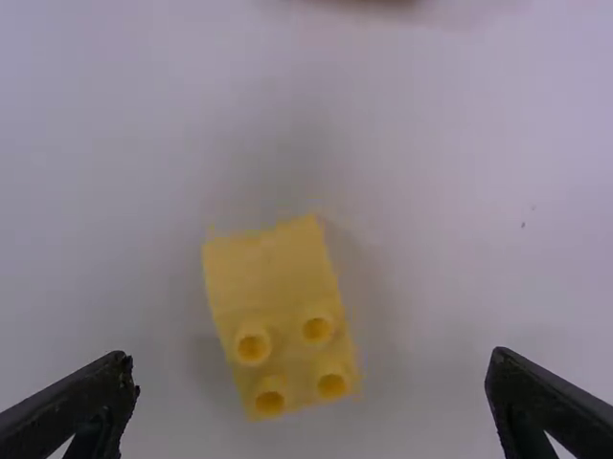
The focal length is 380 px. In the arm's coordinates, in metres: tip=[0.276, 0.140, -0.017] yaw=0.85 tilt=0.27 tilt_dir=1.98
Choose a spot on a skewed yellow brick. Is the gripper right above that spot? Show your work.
Skewed yellow brick: pixel (280, 297)
Spot straight below the gripper: (310, 371)
Offset right in the image ~ -0.008 m
Offset up in the image ~ 0.021 m
Image right, in the arm's axes = (cos(yaw), sin(yaw)) = (cos(0.85), sin(0.85)) = (0.660, 0.751)
Image up, in the arm's axes = (-sin(yaw), cos(yaw)) = (-0.751, 0.660)
Move = offset right * image right + offset up * image up = -0.008 * (0.660, 0.751) + 0.021 * (-0.751, 0.660) = (-0.021, 0.008) m
Target = tip + move = (0.276, 0.140) + (-0.021, 0.008) = (0.255, 0.148) m
Length of the move = sqrt((-0.021)**2 + 0.008**2) = 0.022 m
Lined up (within 0.02 m)? 0.022 >= 0.02, so no
